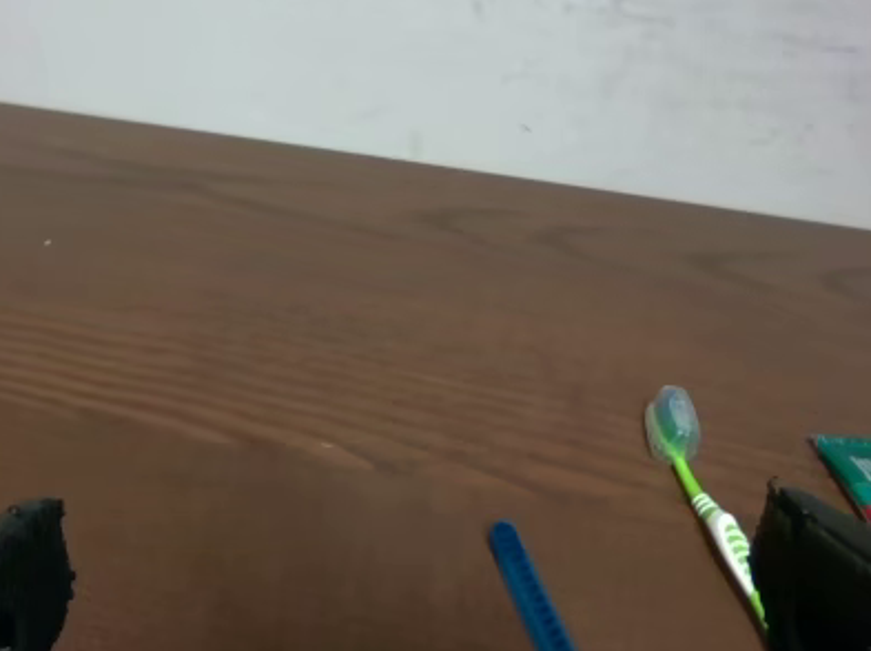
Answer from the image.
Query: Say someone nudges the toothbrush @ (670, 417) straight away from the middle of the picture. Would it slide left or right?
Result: right
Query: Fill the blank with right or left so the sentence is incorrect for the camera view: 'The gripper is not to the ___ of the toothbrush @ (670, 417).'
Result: left
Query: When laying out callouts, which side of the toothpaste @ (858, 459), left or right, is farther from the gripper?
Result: right
